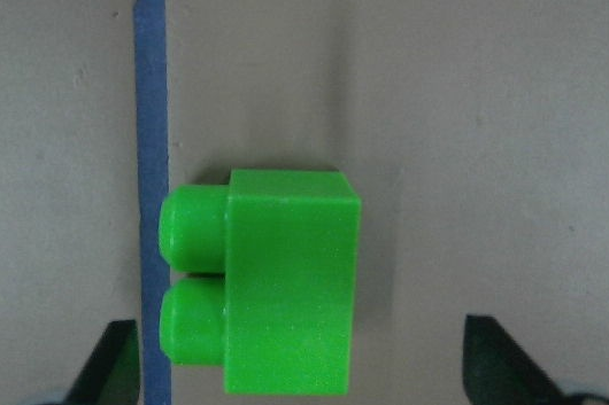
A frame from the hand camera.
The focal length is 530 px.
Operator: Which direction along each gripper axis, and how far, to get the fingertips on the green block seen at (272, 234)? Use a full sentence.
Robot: It's 0.8 centimeters to the left, 3.1 centimeters up and 0.7 centimeters back.
